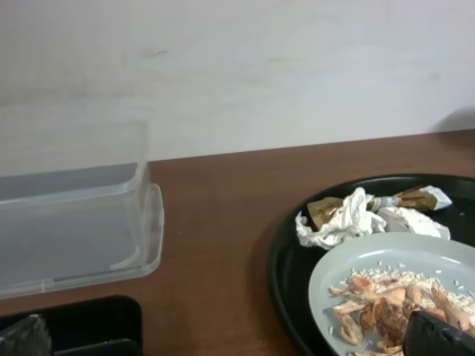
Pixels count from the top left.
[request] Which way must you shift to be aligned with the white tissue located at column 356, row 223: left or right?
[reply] right
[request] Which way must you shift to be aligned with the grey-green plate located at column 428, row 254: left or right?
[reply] right
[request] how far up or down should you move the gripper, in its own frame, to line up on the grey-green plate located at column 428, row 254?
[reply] down 12.4 cm
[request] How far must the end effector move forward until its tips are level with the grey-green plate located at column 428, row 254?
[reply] 22.1 cm
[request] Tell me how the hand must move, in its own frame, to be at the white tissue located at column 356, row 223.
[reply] right 12.5 cm, down 10.6 cm, forward 24.8 cm
